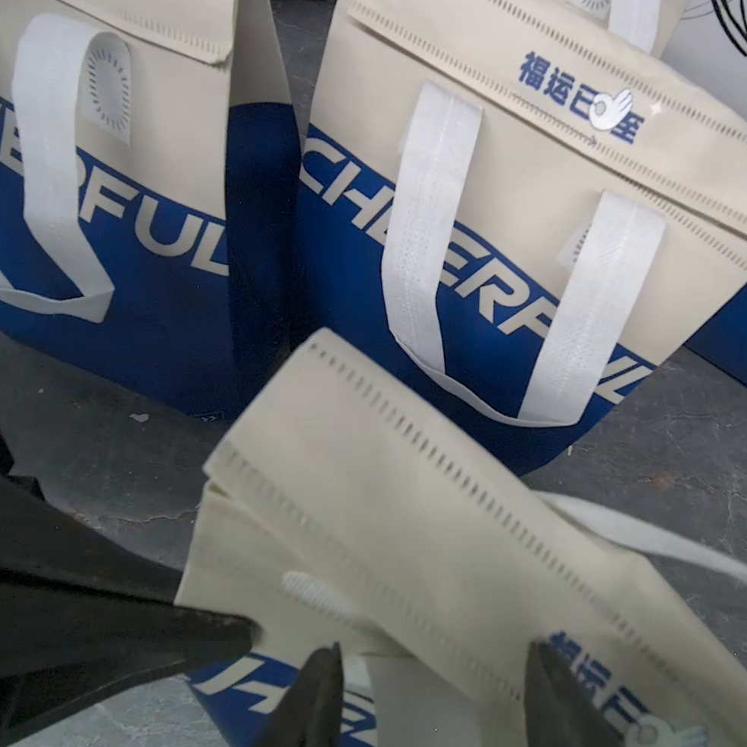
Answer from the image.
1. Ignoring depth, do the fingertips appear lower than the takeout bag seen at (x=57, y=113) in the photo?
Yes.
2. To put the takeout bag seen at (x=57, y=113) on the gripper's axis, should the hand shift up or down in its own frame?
Up.
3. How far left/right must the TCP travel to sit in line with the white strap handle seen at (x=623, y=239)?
Right: 68mm.
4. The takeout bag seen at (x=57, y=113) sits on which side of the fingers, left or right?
Left.
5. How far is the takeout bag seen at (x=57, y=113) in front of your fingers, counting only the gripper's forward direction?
122mm.
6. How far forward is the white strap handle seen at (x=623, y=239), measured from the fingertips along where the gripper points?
126mm.
